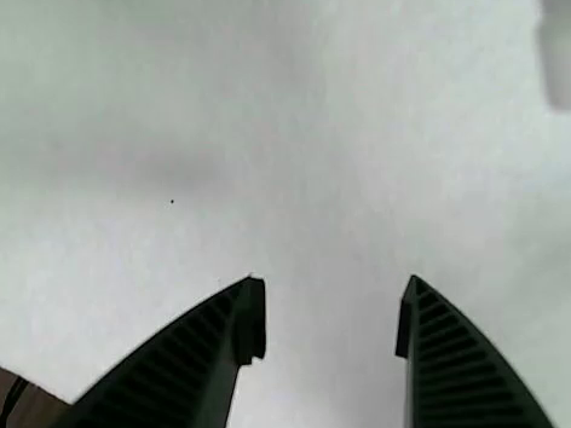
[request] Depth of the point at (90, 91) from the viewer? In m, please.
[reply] The point at (90, 91) sits about 0.152 meters away.
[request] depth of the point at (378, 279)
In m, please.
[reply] It's roughly 0.181 meters from the lens.
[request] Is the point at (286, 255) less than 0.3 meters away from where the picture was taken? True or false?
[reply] True.
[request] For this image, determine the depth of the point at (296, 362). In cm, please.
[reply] Its depth is about 19.6 centimeters.
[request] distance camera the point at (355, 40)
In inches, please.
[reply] Close to 5.8 inches.
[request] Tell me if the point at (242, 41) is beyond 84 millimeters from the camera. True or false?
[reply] True.
